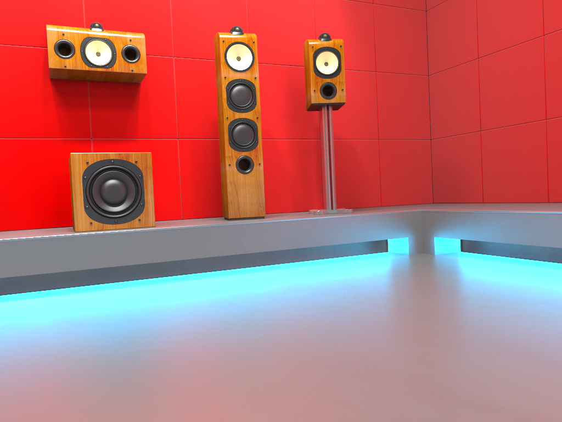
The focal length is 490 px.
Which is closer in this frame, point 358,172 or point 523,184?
point 523,184

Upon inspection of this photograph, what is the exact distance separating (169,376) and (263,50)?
8.57 ft

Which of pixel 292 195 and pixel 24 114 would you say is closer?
pixel 24 114

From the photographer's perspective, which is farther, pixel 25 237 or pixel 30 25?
pixel 30 25

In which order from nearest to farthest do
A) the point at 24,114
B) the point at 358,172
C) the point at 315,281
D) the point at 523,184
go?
the point at 315,281 → the point at 24,114 → the point at 523,184 → the point at 358,172

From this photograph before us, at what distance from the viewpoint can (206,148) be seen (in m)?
3.08

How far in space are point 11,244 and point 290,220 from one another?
124 cm

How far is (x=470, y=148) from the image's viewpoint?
347cm

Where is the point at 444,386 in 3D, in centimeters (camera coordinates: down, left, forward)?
(33, -31, 92)

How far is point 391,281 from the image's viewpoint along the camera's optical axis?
2.01m

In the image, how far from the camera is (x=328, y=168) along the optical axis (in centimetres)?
287

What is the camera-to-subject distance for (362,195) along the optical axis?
11.7 feet

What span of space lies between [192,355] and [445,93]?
3.13 meters

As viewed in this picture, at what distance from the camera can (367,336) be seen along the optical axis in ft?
4.16

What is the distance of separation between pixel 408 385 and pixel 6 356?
0.99 metres

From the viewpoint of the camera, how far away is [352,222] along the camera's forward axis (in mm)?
2609

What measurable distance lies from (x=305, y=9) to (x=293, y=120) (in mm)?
777

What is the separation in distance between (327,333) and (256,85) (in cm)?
169

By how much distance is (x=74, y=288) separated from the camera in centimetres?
218

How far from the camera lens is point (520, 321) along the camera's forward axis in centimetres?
133

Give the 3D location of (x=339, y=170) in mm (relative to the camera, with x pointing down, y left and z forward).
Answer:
(-293, -423, 3491)

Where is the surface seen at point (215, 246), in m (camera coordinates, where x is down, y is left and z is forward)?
(0.17, 0.31, 2.30)

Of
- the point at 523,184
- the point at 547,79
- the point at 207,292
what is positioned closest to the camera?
the point at 207,292
